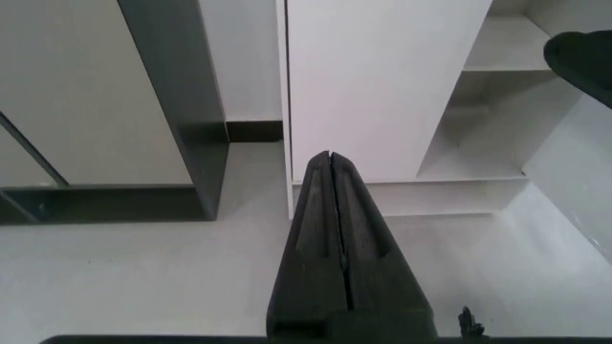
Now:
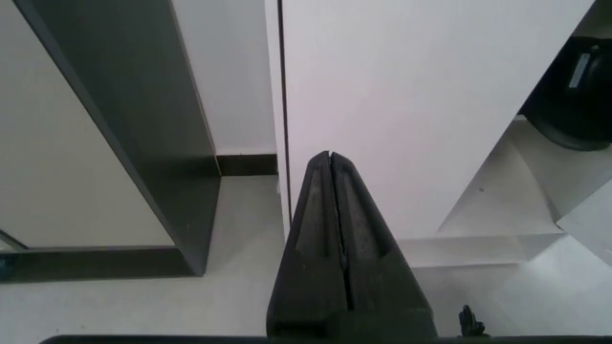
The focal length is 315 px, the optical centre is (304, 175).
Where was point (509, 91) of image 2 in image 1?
[460, 33]
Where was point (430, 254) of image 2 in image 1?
[414, 204]
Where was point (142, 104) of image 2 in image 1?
[172, 55]
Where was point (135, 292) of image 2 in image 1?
[156, 234]
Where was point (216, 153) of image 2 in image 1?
[226, 119]
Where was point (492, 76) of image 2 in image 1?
[445, 20]
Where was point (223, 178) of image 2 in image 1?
[231, 144]
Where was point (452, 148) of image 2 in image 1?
[421, 87]
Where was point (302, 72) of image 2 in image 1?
[301, 15]
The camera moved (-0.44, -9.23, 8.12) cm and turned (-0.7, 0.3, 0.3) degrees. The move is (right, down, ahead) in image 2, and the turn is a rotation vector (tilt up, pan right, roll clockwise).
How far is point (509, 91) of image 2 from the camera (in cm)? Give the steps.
Same point in image 1: (460, 33)
Lens distortion: small
Corrected for the turn = (460, 33) rotated by (0.7, -0.3, -0.3) degrees = (458, 28)
Disparity in y = 28 - 91 = -63 px
Pixels from centre = 28 - 175 = -147 px
Depth = (focal length × move down - pixels from centre × move ahead) / disparity = (315 × (-9.23) - (-147) × 8.12) / (-63) = (-2907.45 - (-1193.64)) / (-63) = -1713.81 / (-63) = 27.2 cm
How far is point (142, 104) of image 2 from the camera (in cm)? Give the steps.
Same point in image 1: (172, 55)
Lens distortion: small
Corrected for the turn = (172, 55) rotated by (0.7, -0.3, -0.3) degrees = (169, 51)
Disparity in y = 51 - 104 = -53 px
Pixels from centre = 51 - 175 = -124 px
Depth = (focal length × move down - pixels from centre × move ahead) / disparity = (315 × (-9.23) - (-124) × 8.12) / (-53) = (-2907.45 - (-1006.88)) / (-53) = -1900.57 / (-53) = 35.9 cm
